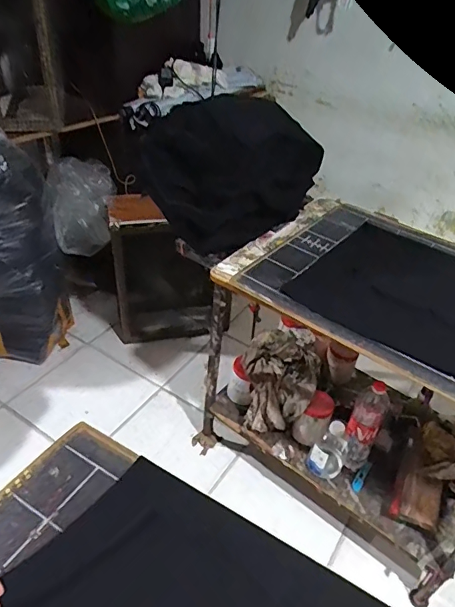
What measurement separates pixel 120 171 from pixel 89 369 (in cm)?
87.8

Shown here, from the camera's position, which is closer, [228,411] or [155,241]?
[228,411]

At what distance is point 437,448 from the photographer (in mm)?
1334

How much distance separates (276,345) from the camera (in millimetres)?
1474

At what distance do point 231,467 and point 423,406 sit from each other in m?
0.658

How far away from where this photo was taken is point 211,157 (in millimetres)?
1110

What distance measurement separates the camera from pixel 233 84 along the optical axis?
222.5cm

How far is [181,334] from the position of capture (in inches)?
81.38

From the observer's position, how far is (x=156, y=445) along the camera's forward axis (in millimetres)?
1579

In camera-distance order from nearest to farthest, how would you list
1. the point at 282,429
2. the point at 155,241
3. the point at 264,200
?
the point at 264,200
the point at 282,429
the point at 155,241

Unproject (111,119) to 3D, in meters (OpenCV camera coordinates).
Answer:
(-0.481, -0.760, 1.937)

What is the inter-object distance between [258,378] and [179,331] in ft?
2.429

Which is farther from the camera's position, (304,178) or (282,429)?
(282,429)

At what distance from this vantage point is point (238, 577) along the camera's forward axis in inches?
23.34

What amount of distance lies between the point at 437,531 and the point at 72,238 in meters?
1.655

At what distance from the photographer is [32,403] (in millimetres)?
1751

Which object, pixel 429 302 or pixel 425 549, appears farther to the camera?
pixel 425 549

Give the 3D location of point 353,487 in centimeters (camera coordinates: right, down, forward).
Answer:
(35.8, 52.4, 133.6)

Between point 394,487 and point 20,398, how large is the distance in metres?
1.350

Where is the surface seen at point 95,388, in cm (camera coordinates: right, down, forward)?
(-51.0, 32.9, 181.3)

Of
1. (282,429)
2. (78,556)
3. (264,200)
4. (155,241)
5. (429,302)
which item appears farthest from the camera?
(155,241)

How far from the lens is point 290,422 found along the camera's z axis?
1.471m

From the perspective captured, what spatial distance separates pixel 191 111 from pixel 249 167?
20.1 centimetres
